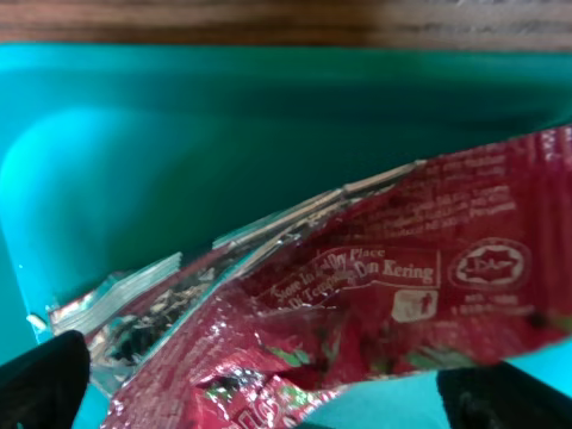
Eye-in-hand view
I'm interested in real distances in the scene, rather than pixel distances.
The vector from the point at (230,123) to the point at (427,193) has a length of 4.2 cm.
A straight line from the point at (303,187) to the point at (4,396) would be 6.7 cm long.
The range from the camera to the point at (4,396) is 6.3 cm.
